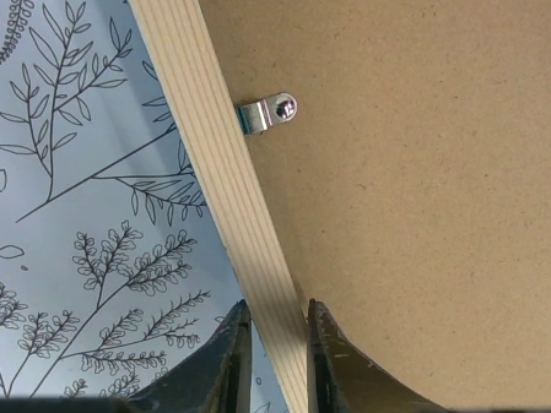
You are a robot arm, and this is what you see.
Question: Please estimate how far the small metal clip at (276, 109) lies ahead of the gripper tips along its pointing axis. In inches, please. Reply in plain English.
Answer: The axial distance from the jaws to the small metal clip at (276, 109) is 1.3 in.

